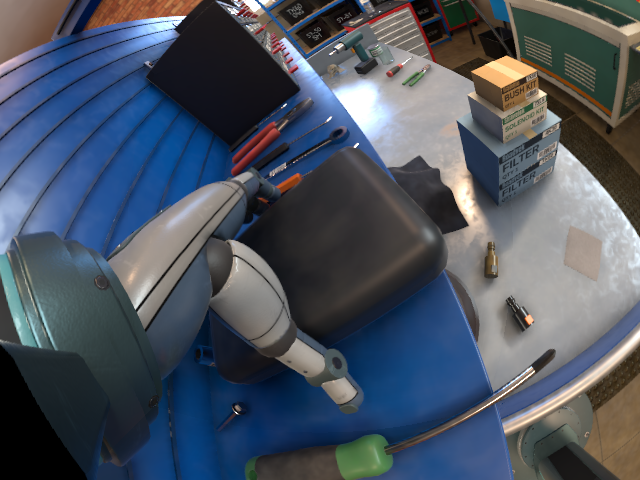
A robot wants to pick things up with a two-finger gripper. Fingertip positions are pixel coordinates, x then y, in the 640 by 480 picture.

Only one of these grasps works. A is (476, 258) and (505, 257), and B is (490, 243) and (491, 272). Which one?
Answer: A

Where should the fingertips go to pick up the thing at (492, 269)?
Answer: [[479, 260], [502, 261]]

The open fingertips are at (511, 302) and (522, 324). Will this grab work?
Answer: No

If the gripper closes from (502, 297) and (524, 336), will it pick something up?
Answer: Yes

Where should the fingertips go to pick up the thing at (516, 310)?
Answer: [[507, 321], [526, 305]]

